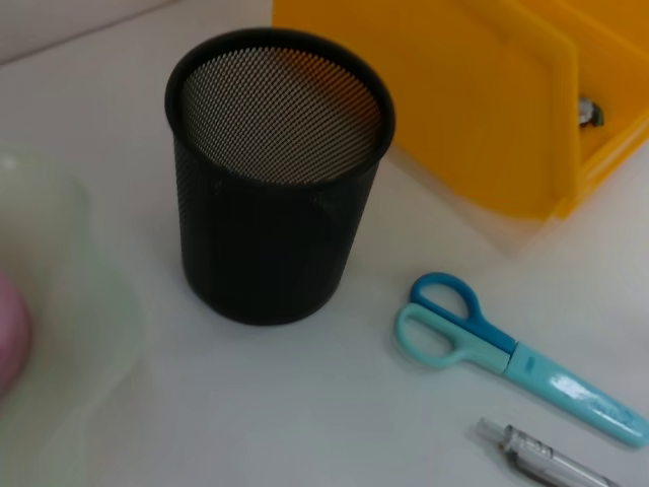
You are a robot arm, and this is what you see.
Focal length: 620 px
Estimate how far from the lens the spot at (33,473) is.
23.5 cm

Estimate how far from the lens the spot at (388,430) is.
26.4 cm

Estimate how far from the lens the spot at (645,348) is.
30.8 cm

